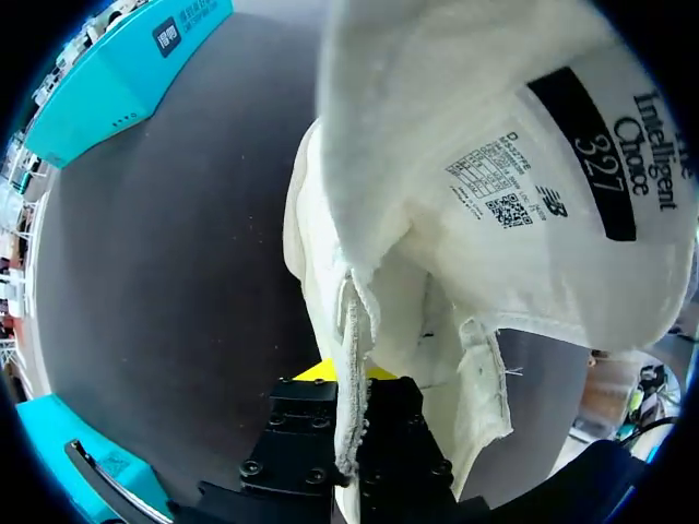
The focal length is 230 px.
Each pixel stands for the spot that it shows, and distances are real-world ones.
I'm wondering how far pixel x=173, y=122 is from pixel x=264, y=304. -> about 22.5 centimetres
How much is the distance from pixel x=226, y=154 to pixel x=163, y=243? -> about 9.4 centimetres
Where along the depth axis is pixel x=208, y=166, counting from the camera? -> about 15.9 centimetres
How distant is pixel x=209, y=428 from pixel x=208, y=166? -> about 22.6 centimetres
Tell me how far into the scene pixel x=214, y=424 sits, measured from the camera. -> about 13.6 centimetres
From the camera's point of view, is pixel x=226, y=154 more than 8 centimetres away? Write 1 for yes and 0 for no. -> 1
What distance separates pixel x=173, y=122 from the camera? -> about 15.8 centimetres
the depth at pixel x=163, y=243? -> about 14.8 centimetres
